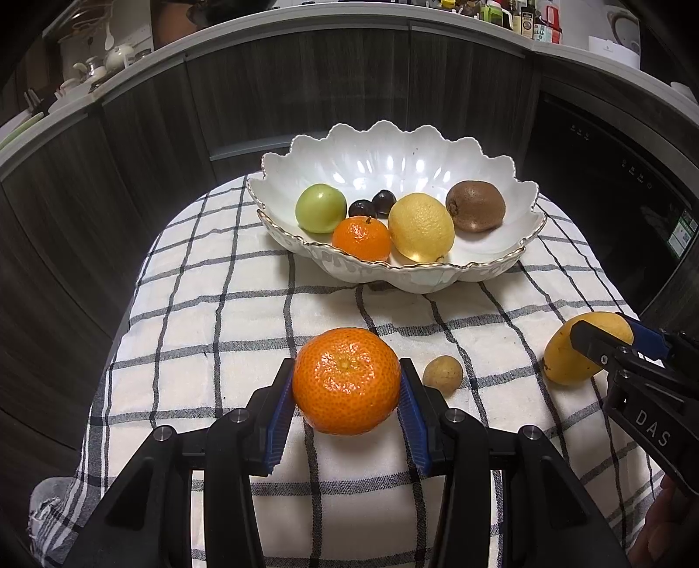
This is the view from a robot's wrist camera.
Query: Moving straight from the camera at a steady speed, which of the lemon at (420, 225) or the large orange mandarin at (345, 383) would be reached sooner?
[1] the large orange mandarin [2] the lemon
Result: [1] the large orange mandarin
Query: Sliding the small brown round fruit at (474, 204) toward the large orange mandarin at (345, 383)? Push it right or left, as the camera sees it?
[1] right [2] left
Result: [2] left
Query: If you stood facing the lens, would the small mandarin at (362, 237) be on your right compared to the small brown round fruit at (474, 204)?
[1] yes [2] no
Result: [1] yes
Query: In the OpenGL convention, where the camera looks down the negative z axis, which object has a z value nearer to zero, the large orange mandarin at (345, 383) or the small mandarin at (362, 237)?
[1] the large orange mandarin [2] the small mandarin
Result: [1] the large orange mandarin
